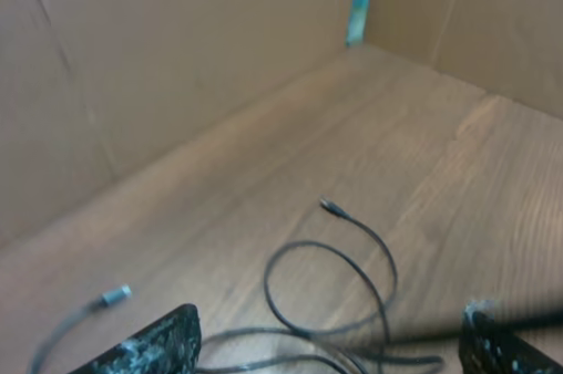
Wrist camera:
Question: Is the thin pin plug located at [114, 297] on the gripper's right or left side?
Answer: left

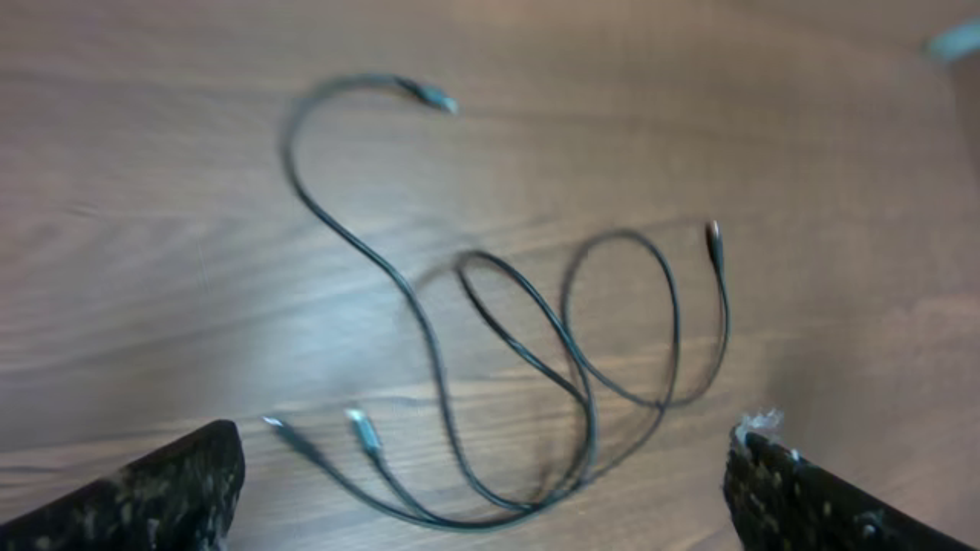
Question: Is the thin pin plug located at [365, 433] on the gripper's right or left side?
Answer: left

